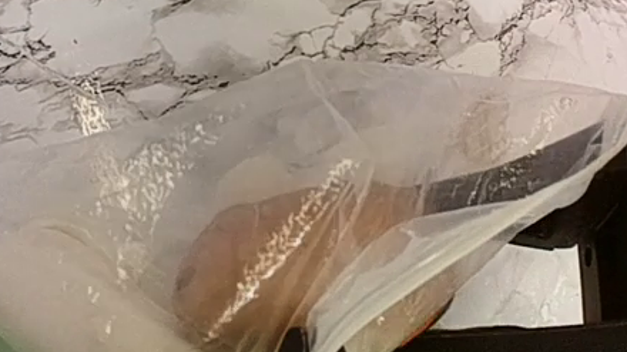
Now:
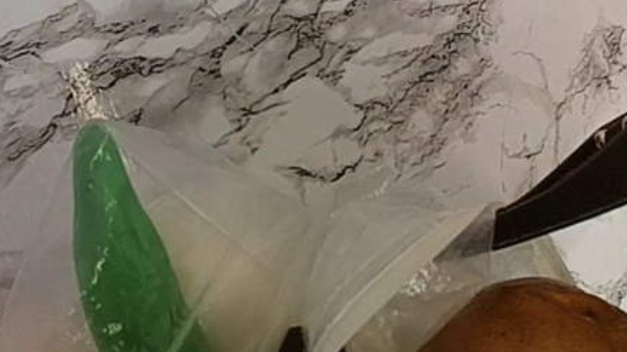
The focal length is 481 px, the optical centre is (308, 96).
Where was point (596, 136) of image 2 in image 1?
moved
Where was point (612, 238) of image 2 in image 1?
hidden
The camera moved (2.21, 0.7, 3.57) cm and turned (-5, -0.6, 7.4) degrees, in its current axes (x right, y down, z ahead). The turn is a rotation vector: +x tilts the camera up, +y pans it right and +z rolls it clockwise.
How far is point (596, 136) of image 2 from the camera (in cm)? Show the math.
Match in image 1: it moved, so can't triangulate
Depth by eye ≈ 11.0 cm
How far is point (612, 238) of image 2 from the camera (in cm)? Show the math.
Match in image 1: hidden, so can't triangulate
Depth by eye ≈ 22.7 cm
